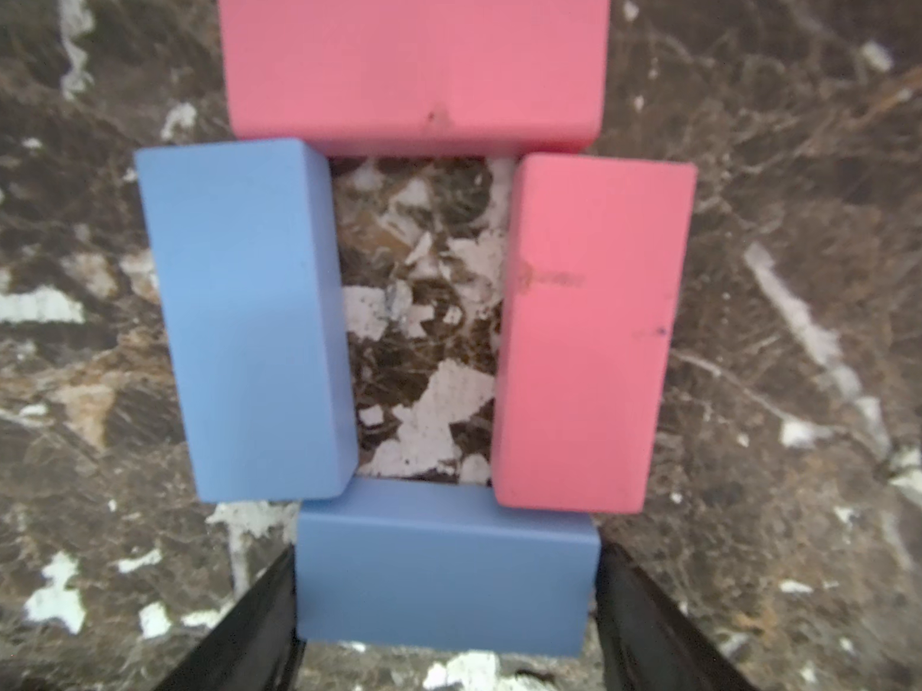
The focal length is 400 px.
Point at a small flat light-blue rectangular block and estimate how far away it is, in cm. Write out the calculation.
Position in the image: (443, 594)
Edge pixels: (295, 556), (596, 577)
Apparent size = √((596 - 295)² + (577 - 556)²) = 302 px
Real size ≈ 5.9 cm
Depth = focal length × real size / apparent size = 400 × 5.9 / 302 = 7.8 cm
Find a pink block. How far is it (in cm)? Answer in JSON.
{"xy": [591, 336], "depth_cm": 7.1}
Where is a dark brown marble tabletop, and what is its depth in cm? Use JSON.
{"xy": [12, 232], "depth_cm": 8.2}
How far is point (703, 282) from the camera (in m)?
0.084
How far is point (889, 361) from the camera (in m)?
0.088
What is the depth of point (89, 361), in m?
0.088
